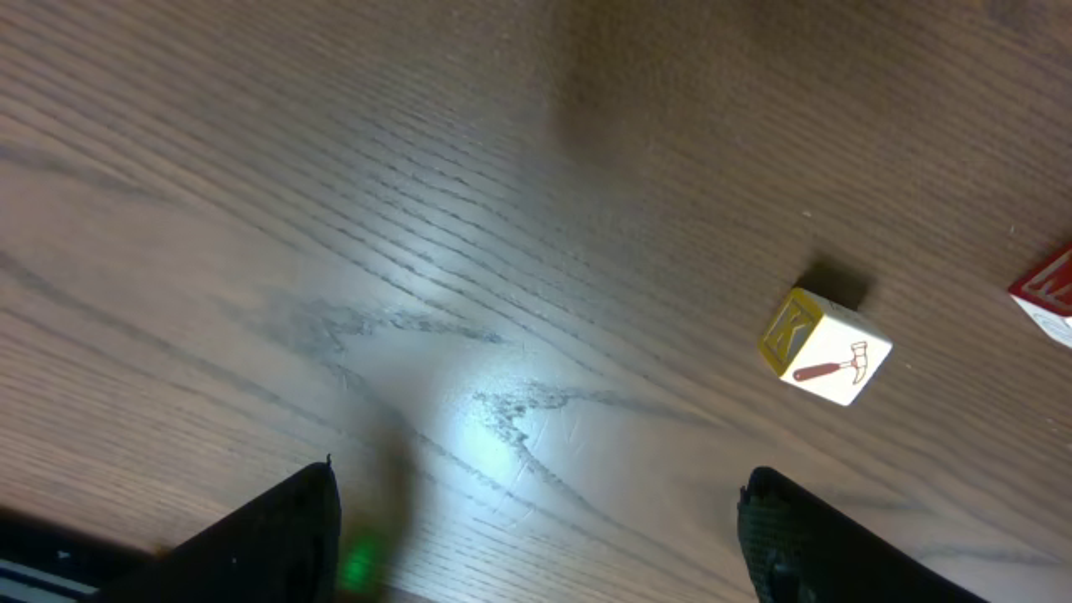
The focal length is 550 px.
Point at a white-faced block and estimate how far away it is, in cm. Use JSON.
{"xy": [824, 349], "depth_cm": 19.8}
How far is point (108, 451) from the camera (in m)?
0.265
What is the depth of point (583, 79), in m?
0.195
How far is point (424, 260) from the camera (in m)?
0.222
